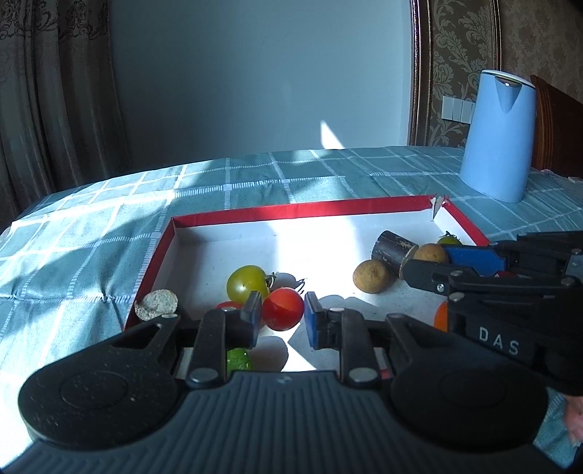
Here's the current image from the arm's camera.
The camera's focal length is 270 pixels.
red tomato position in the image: (283, 308)
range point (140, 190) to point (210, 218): 233 millimetres
